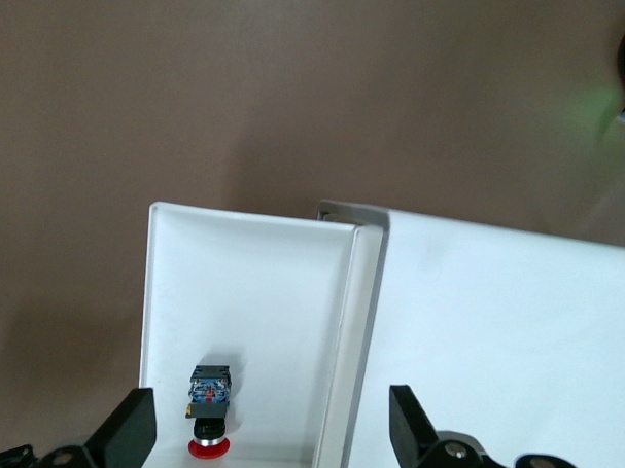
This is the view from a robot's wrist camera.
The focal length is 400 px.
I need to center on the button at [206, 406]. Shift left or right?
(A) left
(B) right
A
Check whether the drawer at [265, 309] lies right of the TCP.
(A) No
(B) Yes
A
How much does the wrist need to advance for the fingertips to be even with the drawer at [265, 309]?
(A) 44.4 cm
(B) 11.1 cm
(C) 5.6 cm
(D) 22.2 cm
D
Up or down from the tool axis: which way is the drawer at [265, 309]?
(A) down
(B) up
A
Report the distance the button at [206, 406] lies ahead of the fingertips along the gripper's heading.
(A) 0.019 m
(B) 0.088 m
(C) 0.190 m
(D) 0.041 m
C
